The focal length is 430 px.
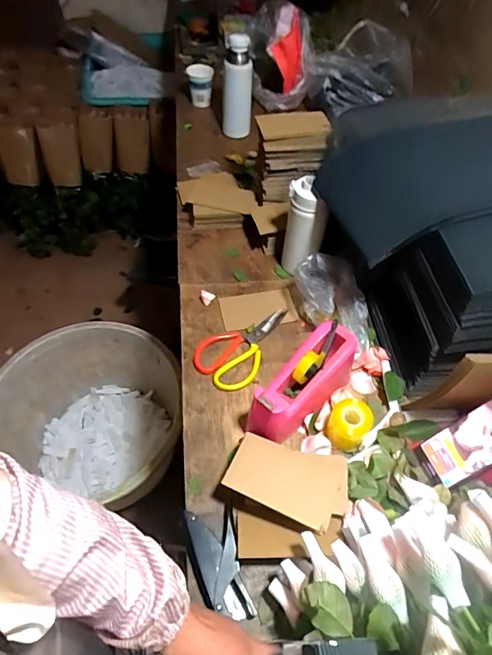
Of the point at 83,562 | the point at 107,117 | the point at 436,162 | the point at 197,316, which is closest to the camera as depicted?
the point at 83,562

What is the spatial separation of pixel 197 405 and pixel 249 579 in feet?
0.86

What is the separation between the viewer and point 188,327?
77.1 cm

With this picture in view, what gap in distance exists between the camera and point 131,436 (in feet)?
4.39

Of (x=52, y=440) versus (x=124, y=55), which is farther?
(x=124, y=55)

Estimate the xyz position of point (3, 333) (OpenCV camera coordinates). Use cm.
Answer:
(-105.2, 3.0, 186.0)

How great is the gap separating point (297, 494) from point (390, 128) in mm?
589

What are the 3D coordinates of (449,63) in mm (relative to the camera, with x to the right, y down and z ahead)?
(717, -927, 1550)

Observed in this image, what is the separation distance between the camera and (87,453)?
51.77 inches

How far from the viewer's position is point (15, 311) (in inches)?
72.75

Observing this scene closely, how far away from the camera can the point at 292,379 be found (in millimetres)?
646

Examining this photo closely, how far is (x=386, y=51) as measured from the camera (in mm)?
1287

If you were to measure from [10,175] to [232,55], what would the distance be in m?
1.45

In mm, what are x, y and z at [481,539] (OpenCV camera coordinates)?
(235, 212, 418)

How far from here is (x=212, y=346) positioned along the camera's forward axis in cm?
74.8

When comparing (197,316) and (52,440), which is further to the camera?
(52,440)

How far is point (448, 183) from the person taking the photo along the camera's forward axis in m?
0.67

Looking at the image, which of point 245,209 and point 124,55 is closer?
point 245,209

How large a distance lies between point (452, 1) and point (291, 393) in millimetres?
1386

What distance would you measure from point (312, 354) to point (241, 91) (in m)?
0.78

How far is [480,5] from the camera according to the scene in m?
1.36

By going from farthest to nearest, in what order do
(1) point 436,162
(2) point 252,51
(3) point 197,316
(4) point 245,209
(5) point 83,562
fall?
1. (2) point 252,51
2. (4) point 245,209
3. (3) point 197,316
4. (1) point 436,162
5. (5) point 83,562

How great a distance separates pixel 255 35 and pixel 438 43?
64.2 centimetres
